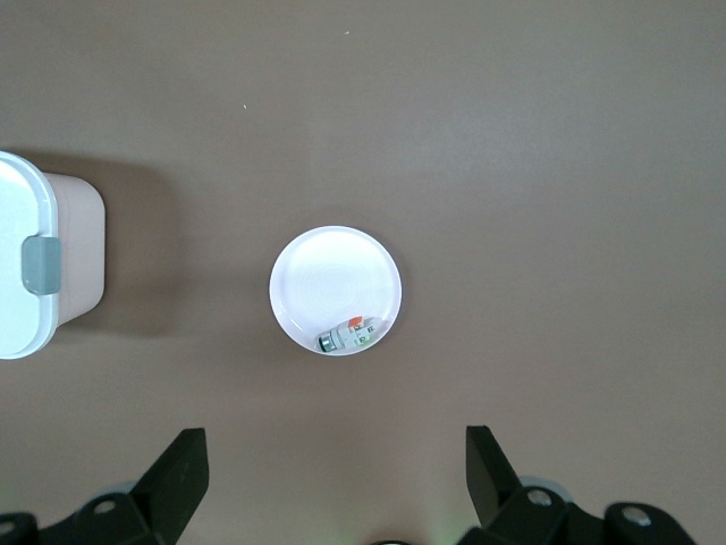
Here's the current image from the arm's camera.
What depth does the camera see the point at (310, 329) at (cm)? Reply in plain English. From where the picture was taken, the point at (310, 329) is about 63.2 cm away.
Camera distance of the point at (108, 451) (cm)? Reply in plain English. From the lens, the point at (108, 451) is about 68.9 cm away.
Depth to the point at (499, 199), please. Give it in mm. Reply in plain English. The point at (499, 199) sits 600 mm from the camera.
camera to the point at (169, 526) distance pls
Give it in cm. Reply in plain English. The distance from the camera to the point at (169, 526) is 12.1 cm.
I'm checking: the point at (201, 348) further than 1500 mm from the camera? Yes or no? no
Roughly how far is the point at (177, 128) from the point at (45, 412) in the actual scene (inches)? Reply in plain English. A string stretched from the point at (177, 128) to the point at (45, 412) would measure 19.3 in.
